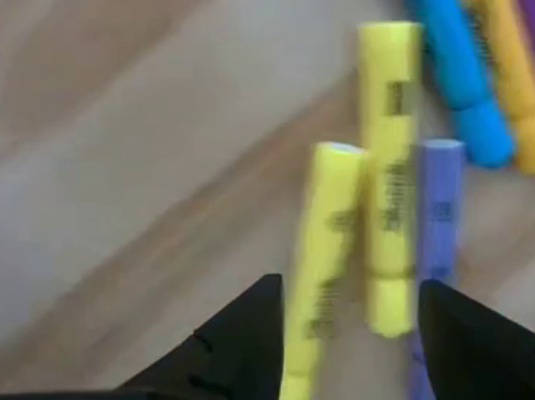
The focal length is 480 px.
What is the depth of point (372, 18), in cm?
16.3
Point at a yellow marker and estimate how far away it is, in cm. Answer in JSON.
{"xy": [334, 184], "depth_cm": 16.2}
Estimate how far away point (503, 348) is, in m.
0.073
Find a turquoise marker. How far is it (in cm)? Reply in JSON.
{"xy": [448, 21], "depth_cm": 15.4}
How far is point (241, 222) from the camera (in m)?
0.177
